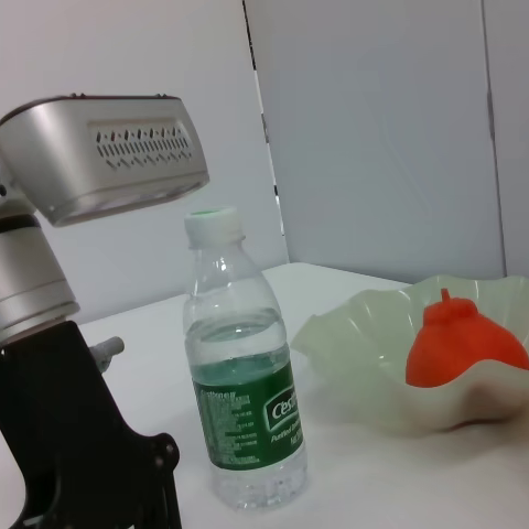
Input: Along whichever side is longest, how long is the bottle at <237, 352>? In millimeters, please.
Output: 177mm
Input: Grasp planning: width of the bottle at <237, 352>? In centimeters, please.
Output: 5.8cm
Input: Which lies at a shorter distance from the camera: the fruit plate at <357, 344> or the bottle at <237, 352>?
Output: the bottle
